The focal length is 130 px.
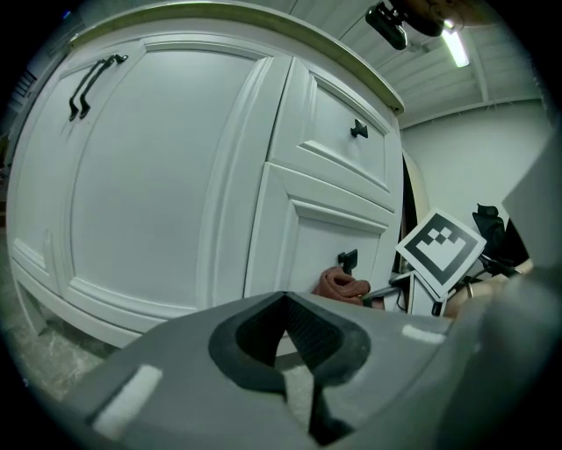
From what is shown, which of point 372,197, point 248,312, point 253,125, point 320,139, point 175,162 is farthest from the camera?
point 372,197

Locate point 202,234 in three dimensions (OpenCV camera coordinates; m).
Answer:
(-0.077, 0.009, 0.117)

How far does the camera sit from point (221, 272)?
0.406 ft

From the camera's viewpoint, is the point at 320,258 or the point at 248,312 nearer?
the point at 248,312

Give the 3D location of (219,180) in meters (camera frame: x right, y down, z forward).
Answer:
(-0.062, -0.044, 0.119)

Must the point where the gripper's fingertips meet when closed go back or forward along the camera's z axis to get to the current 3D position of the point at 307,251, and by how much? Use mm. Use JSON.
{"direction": "forward", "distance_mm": 54}

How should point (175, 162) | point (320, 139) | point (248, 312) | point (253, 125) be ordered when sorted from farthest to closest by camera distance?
point (320, 139) → point (253, 125) → point (175, 162) → point (248, 312)

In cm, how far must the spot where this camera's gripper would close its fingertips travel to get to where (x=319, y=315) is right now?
4.4

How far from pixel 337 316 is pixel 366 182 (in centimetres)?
21.6

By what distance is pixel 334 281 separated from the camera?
147 mm

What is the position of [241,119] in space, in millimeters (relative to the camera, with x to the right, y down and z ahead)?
(-45, -117, 121)

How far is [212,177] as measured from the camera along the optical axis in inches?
4.63

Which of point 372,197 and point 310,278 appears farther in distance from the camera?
point 372,197

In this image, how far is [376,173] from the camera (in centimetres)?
21.6

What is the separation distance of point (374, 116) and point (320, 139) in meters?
0.190

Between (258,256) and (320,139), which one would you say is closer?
(258,256)

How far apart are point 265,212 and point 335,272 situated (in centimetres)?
11.7

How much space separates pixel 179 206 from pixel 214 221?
39mm

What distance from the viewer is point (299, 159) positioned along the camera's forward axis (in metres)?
0.149

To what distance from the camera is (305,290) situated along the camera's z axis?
0.553 ft

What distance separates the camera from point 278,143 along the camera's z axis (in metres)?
0.138

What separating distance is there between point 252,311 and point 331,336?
49 millimetres

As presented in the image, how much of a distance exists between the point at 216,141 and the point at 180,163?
0.043m

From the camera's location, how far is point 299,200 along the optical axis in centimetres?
14.7

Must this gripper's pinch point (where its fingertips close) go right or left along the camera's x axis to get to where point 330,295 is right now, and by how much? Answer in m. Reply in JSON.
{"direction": "right", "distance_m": 0.047}

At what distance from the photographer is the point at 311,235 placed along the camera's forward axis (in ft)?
0.538

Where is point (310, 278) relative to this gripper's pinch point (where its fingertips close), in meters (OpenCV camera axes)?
(0.031, 0.019, 0.060)
